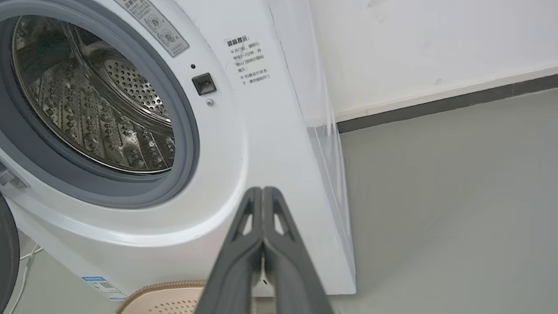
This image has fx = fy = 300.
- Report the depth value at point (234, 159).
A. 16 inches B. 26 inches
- A
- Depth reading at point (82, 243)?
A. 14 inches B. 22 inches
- B
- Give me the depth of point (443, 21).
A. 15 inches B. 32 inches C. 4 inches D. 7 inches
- B
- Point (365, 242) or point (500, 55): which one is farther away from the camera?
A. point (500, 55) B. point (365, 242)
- A
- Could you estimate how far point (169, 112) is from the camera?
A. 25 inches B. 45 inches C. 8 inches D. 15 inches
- D
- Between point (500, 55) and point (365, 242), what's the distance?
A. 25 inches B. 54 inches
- A
